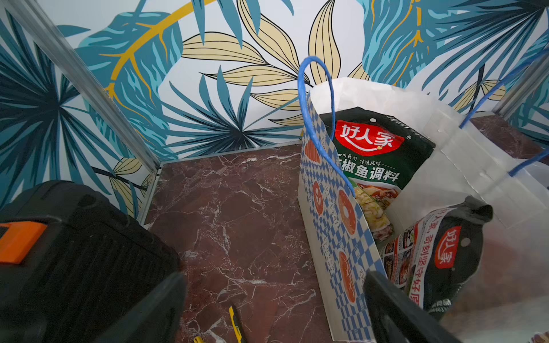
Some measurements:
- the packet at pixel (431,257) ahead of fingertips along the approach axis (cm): 8.2
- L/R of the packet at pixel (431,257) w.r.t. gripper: right
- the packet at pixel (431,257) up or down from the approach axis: down
